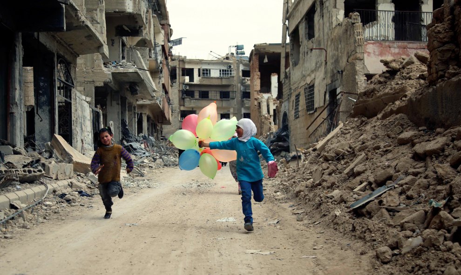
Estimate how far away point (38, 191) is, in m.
8.387
